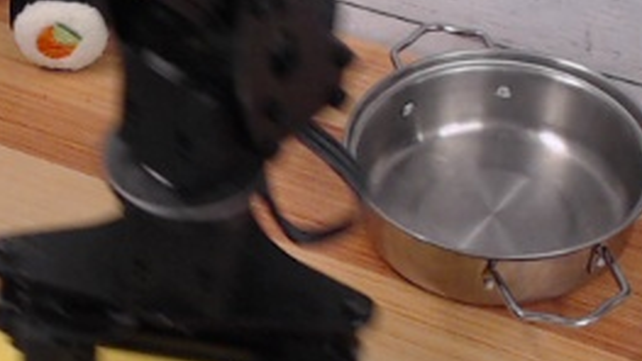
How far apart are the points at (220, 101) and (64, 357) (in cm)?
10.2
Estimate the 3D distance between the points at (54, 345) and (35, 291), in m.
0.015
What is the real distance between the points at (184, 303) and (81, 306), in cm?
3.8
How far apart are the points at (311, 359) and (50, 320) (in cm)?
7.0
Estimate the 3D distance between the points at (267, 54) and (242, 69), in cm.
0.7
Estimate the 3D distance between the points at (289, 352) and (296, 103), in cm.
8.1
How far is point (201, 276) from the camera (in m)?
0.368
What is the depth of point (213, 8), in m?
0.289
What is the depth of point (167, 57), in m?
0.323
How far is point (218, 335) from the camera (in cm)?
39.7
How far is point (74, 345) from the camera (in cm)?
39.1
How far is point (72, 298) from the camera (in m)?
0.398
